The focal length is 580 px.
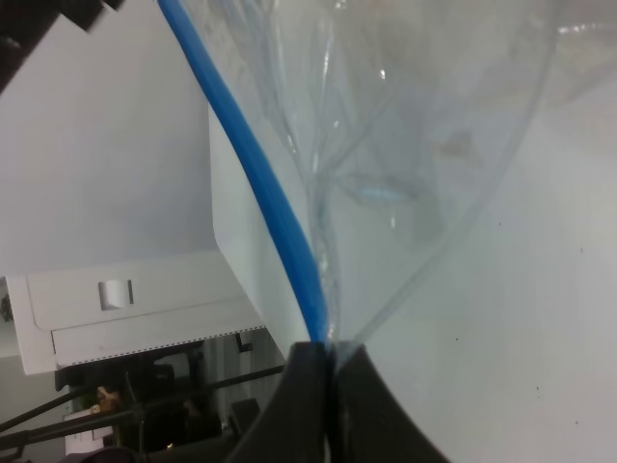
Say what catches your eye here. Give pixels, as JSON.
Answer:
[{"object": "strip", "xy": [261, 184]}]

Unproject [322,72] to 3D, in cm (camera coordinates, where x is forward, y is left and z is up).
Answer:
(39.5, -1.1, 11.0)

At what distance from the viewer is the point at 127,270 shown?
45.75 inches

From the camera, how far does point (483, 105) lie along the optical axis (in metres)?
0.259

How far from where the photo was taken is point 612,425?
0.695 feet

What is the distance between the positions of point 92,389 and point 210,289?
5.882 feet

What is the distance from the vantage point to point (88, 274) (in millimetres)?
1145

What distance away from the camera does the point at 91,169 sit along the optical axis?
0.690 metres

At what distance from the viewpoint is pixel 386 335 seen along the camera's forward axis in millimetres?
359

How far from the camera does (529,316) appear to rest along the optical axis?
243 millimetres

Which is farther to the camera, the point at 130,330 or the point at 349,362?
the point at 130,330

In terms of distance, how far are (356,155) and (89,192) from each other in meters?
0.446

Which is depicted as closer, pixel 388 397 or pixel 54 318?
pixel 388 397

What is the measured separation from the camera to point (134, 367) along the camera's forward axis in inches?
113.65

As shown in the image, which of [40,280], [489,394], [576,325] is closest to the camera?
[576,325]

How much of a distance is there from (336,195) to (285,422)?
325 millimetres

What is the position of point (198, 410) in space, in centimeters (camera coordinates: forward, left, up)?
(328.4, 60.9, -98.5)

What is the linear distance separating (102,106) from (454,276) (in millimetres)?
501
